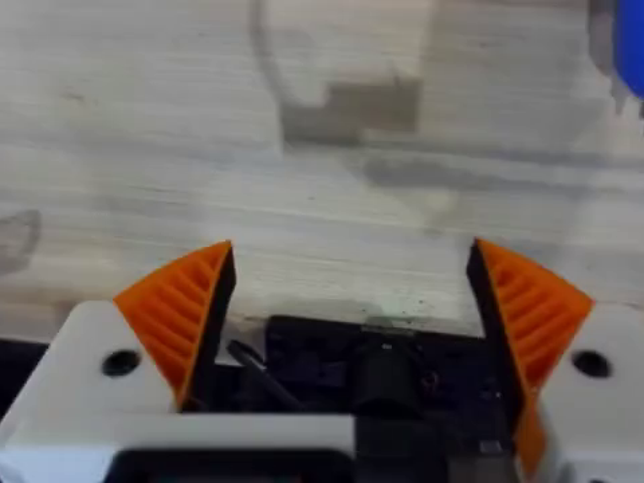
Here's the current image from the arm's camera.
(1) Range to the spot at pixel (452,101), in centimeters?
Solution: 29.2 cm.
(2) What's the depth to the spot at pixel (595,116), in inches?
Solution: 11.3 in.
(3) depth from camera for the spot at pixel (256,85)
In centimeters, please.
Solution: 30.1 cm.
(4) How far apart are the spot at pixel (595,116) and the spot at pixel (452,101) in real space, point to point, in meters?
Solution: 0.086 m.
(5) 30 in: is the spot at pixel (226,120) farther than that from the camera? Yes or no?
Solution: No.
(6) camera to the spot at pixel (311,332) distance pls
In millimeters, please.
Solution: 404 mm.
